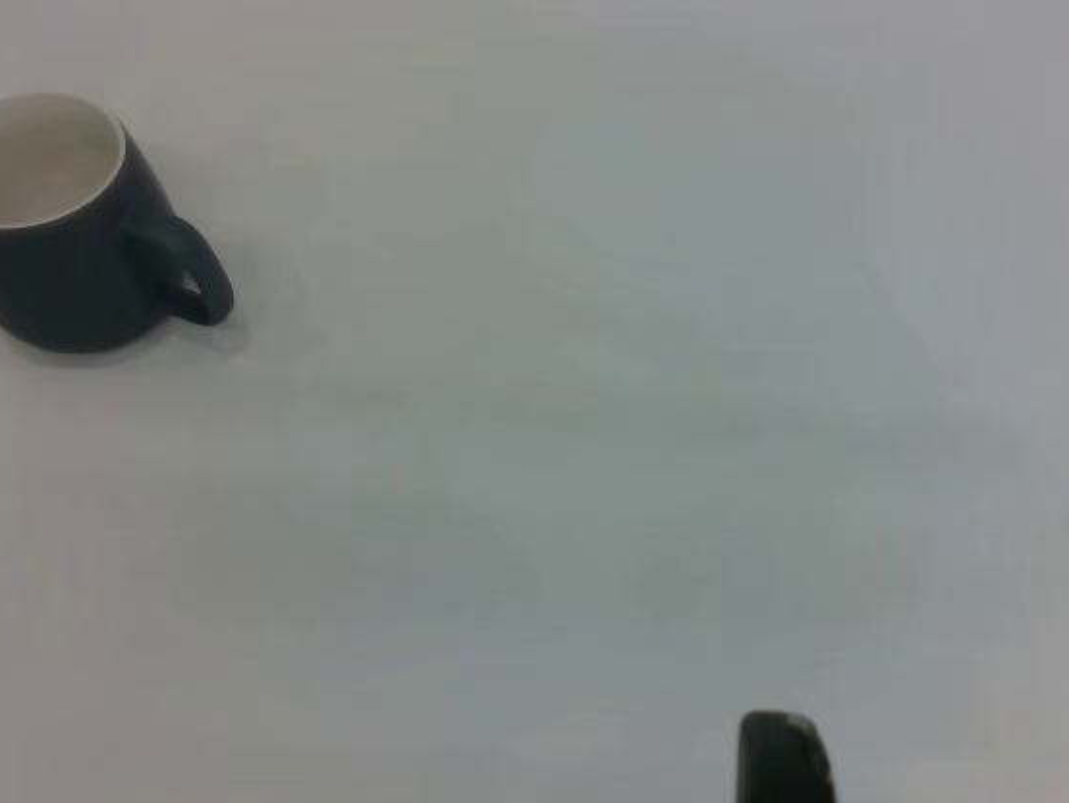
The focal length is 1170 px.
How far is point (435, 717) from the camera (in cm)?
47.8
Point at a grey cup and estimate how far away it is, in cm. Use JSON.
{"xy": [68, 234], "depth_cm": 49.0}
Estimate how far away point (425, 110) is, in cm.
63.7
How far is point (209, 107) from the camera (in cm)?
63.6
